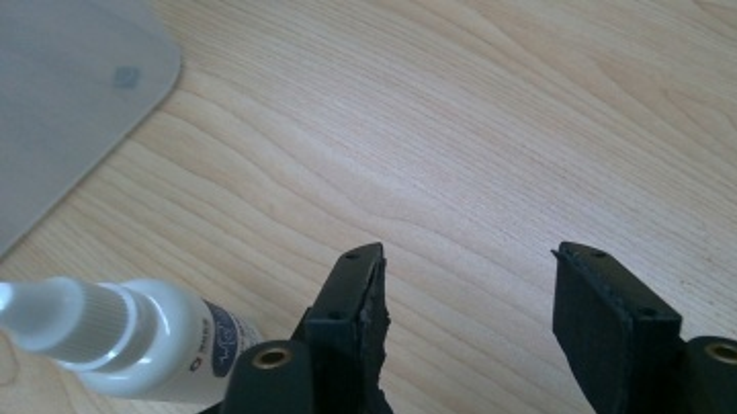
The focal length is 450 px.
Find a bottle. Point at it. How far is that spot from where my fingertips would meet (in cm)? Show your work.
Where the fingertips would meet: pixel (468, 271), depth ~ 11.2 cm
Bottle: pixel (154, 339), depth ~ 10.6 cm
Forward = object depth - fingertip depth = 10.6 - 11.2 = -0.6 cm
Right of the fingertips ~ -7.6 cm
Down from the fingertips ~ 1.6 cm
Distance = sqrt(forward**2 + right**2 + down**2) = sqrt((-0.6)**2 + (-7.6)**2 + 1.6**2) = 7.8 cm
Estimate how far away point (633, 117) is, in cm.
18.4
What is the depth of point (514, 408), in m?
0.146
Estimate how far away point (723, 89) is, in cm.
18.6
